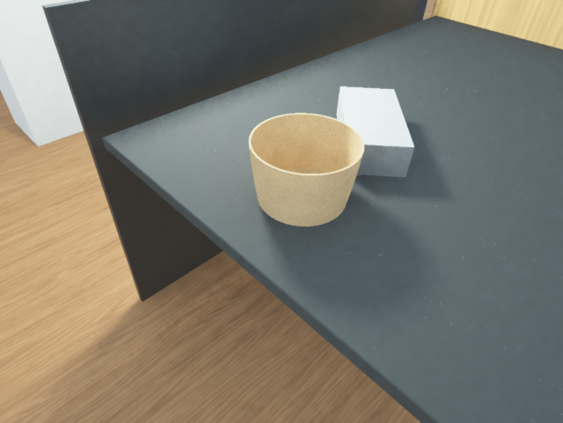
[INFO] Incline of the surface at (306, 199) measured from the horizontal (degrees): 83
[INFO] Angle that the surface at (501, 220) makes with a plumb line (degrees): 90
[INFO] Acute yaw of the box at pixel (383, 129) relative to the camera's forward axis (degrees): 1
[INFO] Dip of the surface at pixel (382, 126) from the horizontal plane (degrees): 0
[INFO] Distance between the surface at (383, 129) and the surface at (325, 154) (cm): 13.7
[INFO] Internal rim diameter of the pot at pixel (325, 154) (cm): 19.3
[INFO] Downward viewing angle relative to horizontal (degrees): 42
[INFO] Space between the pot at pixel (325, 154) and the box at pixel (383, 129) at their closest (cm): 1.9
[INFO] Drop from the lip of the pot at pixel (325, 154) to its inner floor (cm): 11.8
